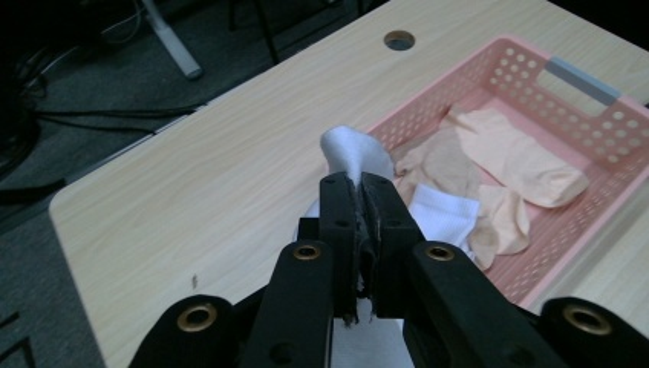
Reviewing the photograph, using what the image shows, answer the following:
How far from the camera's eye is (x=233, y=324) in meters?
0.060

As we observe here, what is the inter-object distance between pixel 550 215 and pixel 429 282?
39.1 centimetres

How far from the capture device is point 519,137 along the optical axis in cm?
42.3

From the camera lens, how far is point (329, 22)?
1.487 m

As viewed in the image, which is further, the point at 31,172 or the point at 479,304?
the point at 31,172

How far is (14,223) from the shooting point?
1.131 metres

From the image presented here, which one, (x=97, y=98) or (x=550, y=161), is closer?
(x=550, y=161)

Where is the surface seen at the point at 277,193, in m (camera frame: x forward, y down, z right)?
(0.413, 0.012, -0.058)

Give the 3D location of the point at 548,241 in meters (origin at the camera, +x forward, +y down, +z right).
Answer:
(0.353, 0.061, 0.240)

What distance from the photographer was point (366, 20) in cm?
55.7

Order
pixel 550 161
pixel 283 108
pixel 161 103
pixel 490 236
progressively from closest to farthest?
1. pixel 490 236
2. pixel 550 161
3. pixel 283 108
4. pixel 161 103

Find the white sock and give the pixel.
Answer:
[348, 152]

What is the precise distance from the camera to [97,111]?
1.356 m

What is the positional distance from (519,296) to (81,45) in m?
1.921

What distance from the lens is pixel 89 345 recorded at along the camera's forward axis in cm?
92.9

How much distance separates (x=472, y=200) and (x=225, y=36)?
4.909 ft

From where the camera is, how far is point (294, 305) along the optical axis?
58 mm

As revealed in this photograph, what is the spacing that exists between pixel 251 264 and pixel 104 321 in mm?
166
